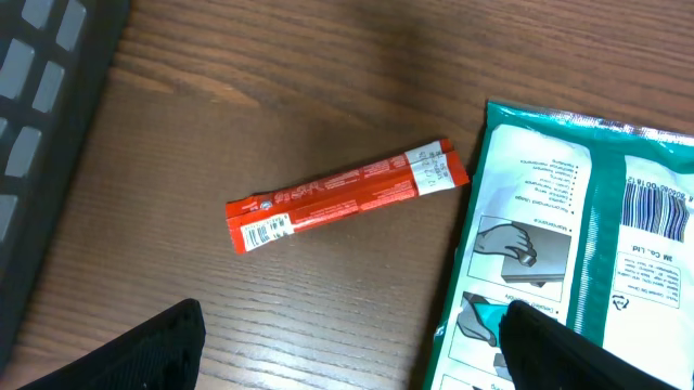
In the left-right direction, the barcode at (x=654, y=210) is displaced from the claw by 178 millimeters to the right.
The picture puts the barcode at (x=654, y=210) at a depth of 203 millimeters.
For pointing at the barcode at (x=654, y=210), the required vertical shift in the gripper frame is down.
